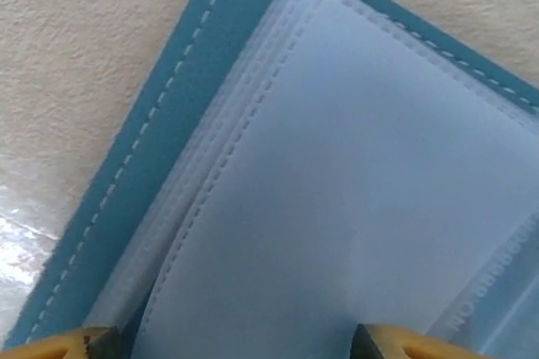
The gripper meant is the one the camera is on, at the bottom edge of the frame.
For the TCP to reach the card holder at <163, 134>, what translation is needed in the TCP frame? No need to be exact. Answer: 13 mm left, 30 mm up and 19 mm forward, gripper frame.
